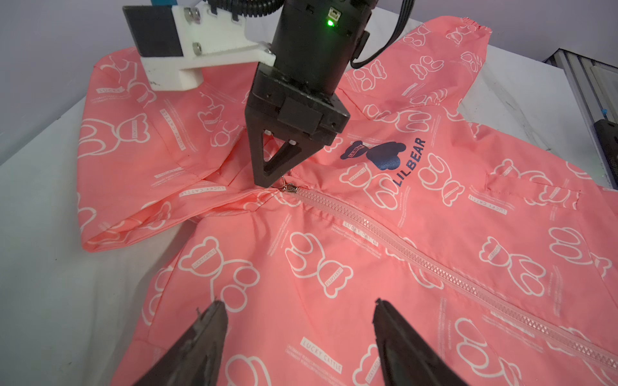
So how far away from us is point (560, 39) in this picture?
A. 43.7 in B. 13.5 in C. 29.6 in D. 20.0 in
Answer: D. 20.0 in
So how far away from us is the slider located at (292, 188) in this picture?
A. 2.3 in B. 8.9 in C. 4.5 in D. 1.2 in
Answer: B. 8.9 in
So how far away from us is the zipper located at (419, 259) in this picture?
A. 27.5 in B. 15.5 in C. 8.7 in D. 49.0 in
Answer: C. 8.7 in
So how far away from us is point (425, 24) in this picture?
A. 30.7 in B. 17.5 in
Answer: B. 17.5 in
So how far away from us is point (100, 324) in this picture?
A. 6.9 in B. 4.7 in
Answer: A. 6.9 in
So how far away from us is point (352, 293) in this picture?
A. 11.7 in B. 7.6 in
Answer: B. 7.6 in
